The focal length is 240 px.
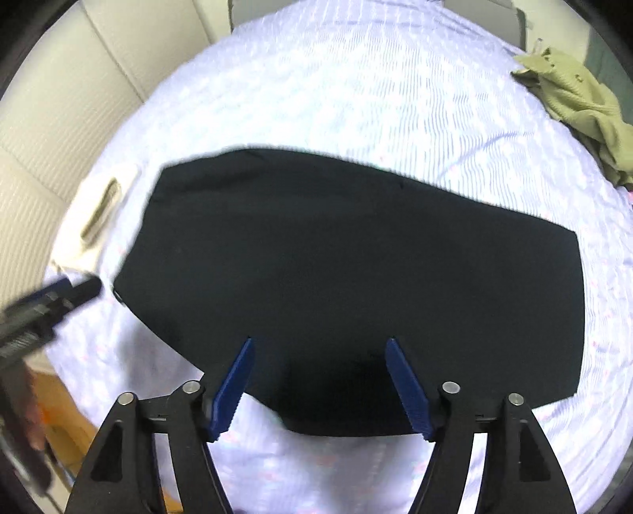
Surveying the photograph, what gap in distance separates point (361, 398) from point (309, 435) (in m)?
0.065

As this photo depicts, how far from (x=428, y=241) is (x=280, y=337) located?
0.568 feet

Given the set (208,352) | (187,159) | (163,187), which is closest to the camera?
(208,352)

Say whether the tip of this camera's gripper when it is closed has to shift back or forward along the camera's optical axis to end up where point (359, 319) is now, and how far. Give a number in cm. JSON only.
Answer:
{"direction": "forward", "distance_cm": 8.7}

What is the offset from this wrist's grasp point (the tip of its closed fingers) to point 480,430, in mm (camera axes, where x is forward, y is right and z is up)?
(-70, 56, -21)

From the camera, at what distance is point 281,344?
0.698ft

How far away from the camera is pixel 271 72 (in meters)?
0.419

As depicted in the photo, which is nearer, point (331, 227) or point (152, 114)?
point (331, 227)

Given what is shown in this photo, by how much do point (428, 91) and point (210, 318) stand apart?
501 millimetres

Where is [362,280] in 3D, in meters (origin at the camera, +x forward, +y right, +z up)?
(0.226, 0.039, -0.008)

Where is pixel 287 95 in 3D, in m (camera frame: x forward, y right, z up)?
(0.363, -0.062, 0.327)

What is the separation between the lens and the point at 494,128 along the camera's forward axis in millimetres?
280

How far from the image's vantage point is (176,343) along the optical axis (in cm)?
23.0

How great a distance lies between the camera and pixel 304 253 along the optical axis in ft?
0.787

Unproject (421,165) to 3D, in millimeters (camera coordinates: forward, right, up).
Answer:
(270, 128, 134)

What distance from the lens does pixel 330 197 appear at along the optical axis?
0.256m

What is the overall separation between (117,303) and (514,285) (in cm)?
55.1

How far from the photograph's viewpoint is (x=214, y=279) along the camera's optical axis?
0.810 feet

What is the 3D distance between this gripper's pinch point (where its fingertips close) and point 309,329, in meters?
0.090

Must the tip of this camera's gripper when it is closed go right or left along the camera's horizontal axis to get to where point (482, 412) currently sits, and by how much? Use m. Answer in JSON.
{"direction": "right", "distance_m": 0.056}

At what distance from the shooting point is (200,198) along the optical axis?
0.288 meters

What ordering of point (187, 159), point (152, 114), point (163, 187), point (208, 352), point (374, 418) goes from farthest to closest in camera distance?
point (152, 114), point (187, 159), point (163, 187), point (208, 352), point (374, 418)

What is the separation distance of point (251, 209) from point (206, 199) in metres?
0.077

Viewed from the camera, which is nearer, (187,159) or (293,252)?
(293,252)

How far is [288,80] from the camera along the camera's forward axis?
387 millimetres

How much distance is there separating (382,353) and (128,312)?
35.7 cm
